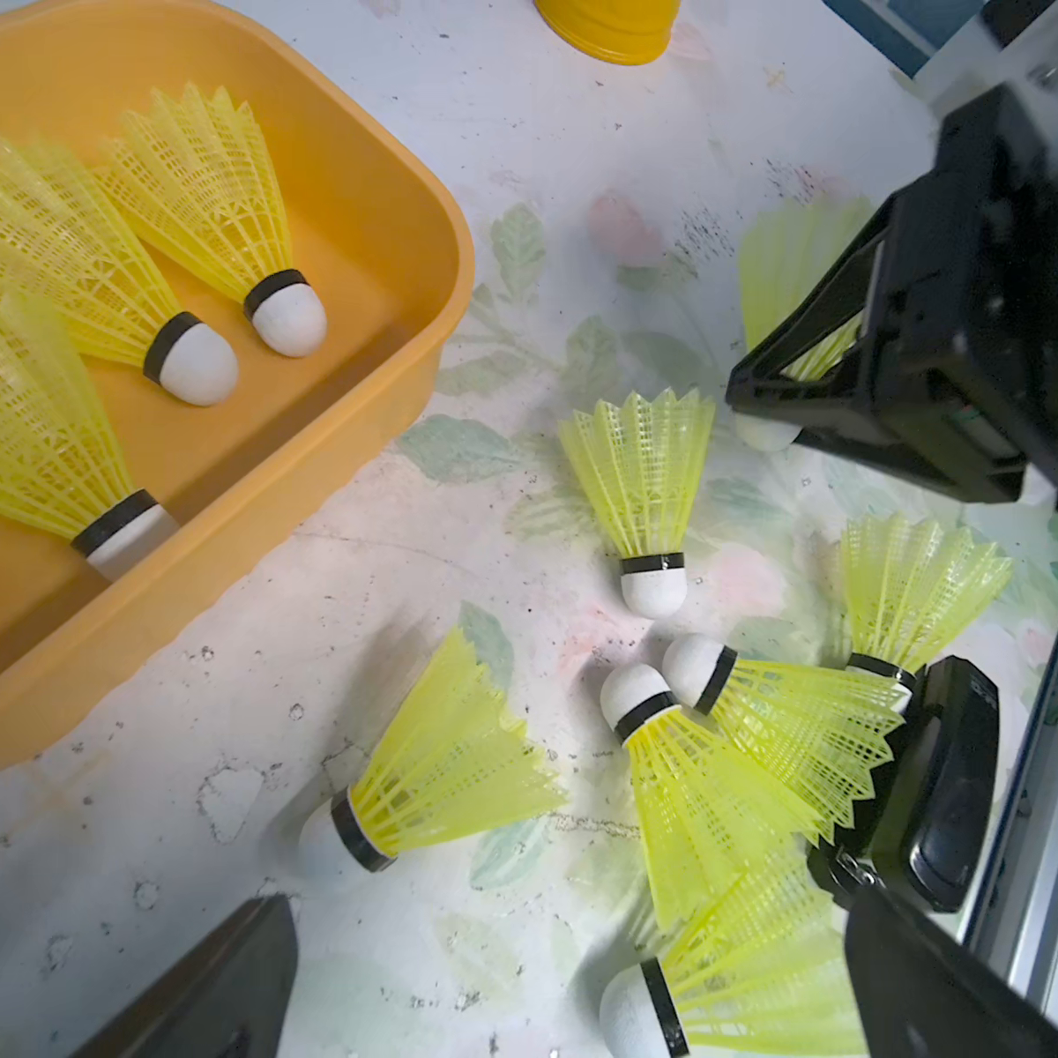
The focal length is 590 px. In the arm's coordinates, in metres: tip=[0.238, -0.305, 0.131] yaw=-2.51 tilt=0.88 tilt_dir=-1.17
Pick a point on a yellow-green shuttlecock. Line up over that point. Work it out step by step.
Yellow-green shuttlecock: pixel (456, 777)
Going straight down, the gripper lands at: (476, 857)
Error right in the picture ≈ -0.012 m
Error up in the picture ≈ 0.022 m
Picture right, in the arm's axes = (cos(yaw), sin(yaw)) = (cos(-2.51), sin(-2.51)) = (-0.807, -0.590)
Picture up, in the arm's axes = (-sin(yaw), cos(yaw)) = (0.590, -0.807)
Move = error right · picture right + error up · picture up = -0.012 · (-0.807, -0.590) + 0.022 · (0.590, -0.807) = (0.023, -0.011) m
New position = tip + move = (0.238, -0.305) + (0.023, -0.011) = (0.261, -0.316) m
Distance to move = √(0.023² + (-0.011)²) = 0.025 m
Lined up to begin with (within 0.02 m)? 0.025 ≥ 0.02, so no
